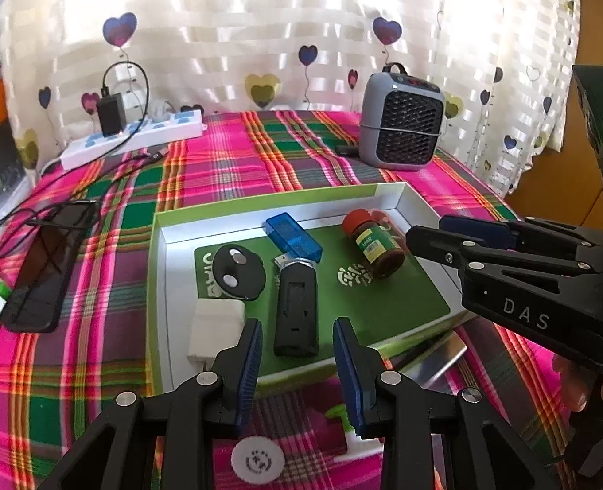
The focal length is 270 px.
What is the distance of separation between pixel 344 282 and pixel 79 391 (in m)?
0.214

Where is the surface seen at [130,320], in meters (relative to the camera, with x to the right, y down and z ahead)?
(-0.124, 0.053, 0.164)

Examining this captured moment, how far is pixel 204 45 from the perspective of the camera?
360 millimetres

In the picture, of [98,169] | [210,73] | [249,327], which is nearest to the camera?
[249,327]

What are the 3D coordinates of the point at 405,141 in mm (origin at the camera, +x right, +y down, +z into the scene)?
(135, -135, 318)

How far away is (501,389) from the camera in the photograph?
0.484 feet

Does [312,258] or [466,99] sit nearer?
[312,258]

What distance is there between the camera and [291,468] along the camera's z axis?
0.370 feet

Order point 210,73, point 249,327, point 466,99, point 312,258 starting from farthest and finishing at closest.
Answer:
point 466,99 > point 210,73 > point 312,258 > point 249,327

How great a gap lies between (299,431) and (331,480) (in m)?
0.036

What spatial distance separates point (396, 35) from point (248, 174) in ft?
1.508

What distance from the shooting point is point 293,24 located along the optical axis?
0.375 m

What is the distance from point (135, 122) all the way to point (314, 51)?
354mm

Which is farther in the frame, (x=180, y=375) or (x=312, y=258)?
(x=312, y=258)

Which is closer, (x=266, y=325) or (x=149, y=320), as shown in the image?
(x=149, y=320)

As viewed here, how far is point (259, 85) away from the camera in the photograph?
0.455 metres

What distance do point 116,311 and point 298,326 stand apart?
0.452ft

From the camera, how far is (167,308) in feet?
0.572

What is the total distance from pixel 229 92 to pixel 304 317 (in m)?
0.461

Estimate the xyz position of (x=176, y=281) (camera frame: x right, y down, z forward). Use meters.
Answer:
(-0.096, 0.027, 0.193)

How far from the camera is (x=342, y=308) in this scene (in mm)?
192

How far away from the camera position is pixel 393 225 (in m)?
0.245

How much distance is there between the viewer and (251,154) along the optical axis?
0.349 metres
